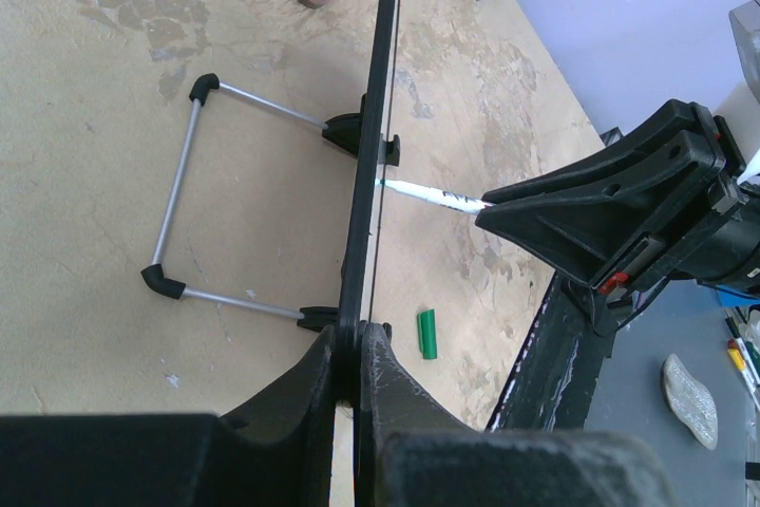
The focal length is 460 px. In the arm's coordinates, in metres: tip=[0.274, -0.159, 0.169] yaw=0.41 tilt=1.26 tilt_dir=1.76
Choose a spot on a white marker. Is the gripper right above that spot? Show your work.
White marker: at (436, 195)
Going straight down, the gripper lands at: (211, 377)
Offset right in the image ~ 0.101 m
Offset up in the image ~ 0.112 m
Image right, in the arm's axes = (cos(yaw), sin(yaw)) = (cos(0.41), sin(0.41)) = (0.917, 0.399)
Image up, in the arm's axes = (-sin(yaw), cos(yaw)) = (-0.399, 0.917)
Move = offset right * image right + offset up * image up = 0.101 * (0.917, 0.399) + 0.112 * (-0.399, 0.917) = (0.048, 0.143) m
Target = tip + move = (0.274, -0.159) + (0.048, 0.143) = (0.322, -0.016) m
Length of the move = sqrt(0.048**2 + 0.143**2) = 0.151 m
Lined up (within 0.02 m)? 0.151 >= 0.02, so no
